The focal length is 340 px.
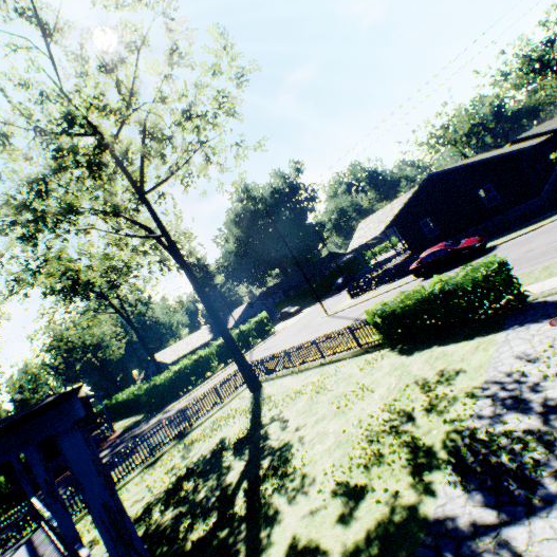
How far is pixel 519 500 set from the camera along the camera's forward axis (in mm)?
5225

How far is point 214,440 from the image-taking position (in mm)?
15528

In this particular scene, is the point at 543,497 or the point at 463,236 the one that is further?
the point at 463,236

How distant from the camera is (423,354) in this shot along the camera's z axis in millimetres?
12144

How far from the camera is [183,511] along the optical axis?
10.5 m

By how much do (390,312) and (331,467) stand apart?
7088 mm

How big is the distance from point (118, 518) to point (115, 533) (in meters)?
0.11

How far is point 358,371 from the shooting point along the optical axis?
14.0 metres

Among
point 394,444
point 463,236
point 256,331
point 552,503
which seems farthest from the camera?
point 256,331

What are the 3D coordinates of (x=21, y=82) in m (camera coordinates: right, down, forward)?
(-10.96, -8.33, 13.44)

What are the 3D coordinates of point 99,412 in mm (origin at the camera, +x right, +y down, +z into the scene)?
(-31949, 23829, 59143)

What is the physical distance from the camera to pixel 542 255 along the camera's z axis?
15639 mm

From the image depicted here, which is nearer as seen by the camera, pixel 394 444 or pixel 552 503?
pixel 552 503

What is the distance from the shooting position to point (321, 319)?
1320 inches

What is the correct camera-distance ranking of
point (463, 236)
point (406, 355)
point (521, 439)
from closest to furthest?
point (521, 439)
point (406, 355)
point (463, 236)

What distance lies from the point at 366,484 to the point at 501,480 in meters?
2.56

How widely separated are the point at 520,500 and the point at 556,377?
3.27m

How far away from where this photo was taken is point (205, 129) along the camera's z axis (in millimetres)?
16818

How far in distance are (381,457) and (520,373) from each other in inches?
146

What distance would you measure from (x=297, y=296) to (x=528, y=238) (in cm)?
4585

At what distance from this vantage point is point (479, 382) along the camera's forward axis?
8.70 meters

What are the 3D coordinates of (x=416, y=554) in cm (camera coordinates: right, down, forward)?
(200, 402, 523)

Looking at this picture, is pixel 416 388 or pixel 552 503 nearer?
pixel 552 503
